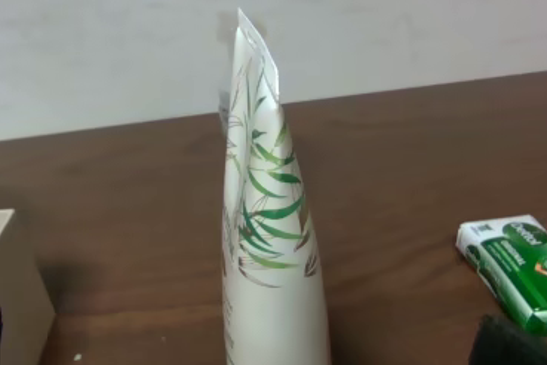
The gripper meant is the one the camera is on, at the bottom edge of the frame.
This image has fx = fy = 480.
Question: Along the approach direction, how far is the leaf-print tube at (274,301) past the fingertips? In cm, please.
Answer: around 6.9 cm

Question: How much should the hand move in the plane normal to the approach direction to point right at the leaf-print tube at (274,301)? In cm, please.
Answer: right: 1.5 cm / down: 4.4 cm

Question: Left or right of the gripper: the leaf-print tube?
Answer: right

